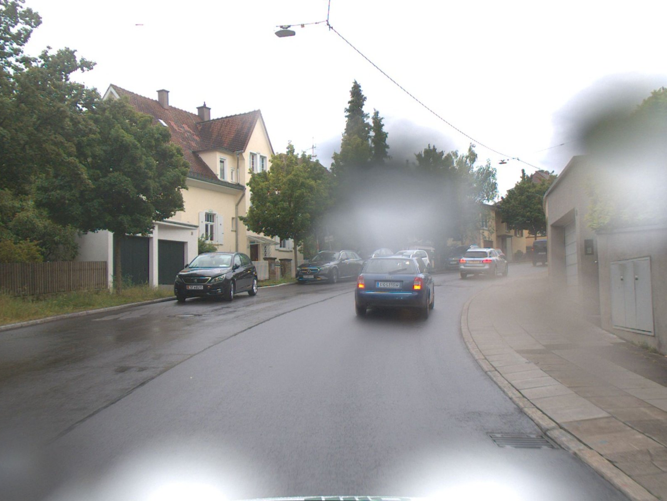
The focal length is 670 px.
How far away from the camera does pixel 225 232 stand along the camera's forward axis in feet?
129

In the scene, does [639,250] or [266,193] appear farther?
[266,193]

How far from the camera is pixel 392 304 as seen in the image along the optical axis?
14.9 metres

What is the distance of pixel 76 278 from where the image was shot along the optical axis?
23.9 metres

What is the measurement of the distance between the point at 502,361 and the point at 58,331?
8692 millimetres

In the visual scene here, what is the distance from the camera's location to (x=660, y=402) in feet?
21.6

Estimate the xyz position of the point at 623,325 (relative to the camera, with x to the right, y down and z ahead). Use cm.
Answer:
(478, 118, 1121)

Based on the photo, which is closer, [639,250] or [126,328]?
[639,250]

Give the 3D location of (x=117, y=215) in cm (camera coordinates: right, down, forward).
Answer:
(-656, -102, 2031)

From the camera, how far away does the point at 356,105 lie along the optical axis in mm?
51991

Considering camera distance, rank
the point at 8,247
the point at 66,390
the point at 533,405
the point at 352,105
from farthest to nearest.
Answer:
the point at 352,105 > the point at 8,247 > the point at 66,390 > the point at 533,405

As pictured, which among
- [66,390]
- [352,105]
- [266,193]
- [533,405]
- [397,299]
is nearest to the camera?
[533,405]

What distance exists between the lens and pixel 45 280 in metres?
22.3

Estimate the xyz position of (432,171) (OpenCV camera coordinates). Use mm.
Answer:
(7360, -5579, 50154)

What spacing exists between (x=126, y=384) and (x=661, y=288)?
23.8 ft

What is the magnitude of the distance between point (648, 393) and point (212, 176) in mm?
33627

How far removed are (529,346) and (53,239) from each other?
63.3 feet

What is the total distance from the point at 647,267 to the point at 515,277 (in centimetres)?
2305

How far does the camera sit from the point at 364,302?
15.0 meters

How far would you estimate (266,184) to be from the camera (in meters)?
33.6

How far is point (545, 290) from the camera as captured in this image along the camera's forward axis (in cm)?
2281

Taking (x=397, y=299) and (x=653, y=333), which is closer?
(x=653, y=333)

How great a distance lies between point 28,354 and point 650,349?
9281 mm
